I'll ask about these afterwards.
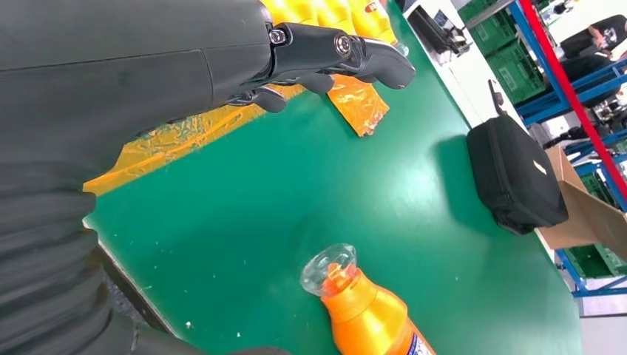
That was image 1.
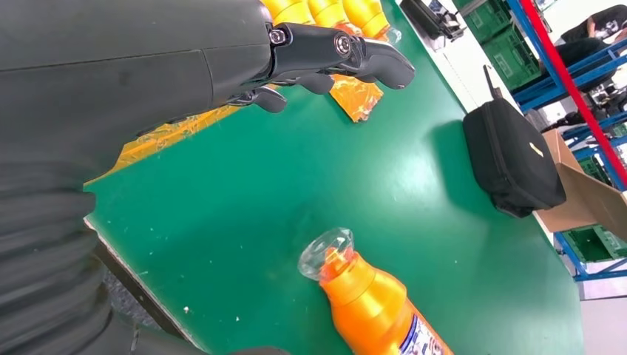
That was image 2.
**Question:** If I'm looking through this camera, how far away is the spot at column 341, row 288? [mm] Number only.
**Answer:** 318

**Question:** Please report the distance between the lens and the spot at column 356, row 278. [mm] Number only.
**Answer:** 320

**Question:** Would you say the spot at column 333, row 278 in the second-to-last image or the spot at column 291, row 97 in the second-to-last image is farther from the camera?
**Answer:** spot at column 291, row 97 in the second-to-last image

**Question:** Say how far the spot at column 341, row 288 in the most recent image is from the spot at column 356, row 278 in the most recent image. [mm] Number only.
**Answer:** 17

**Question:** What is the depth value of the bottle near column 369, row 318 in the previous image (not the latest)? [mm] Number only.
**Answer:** 318

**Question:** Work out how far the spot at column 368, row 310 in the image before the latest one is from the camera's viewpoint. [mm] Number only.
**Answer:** 320

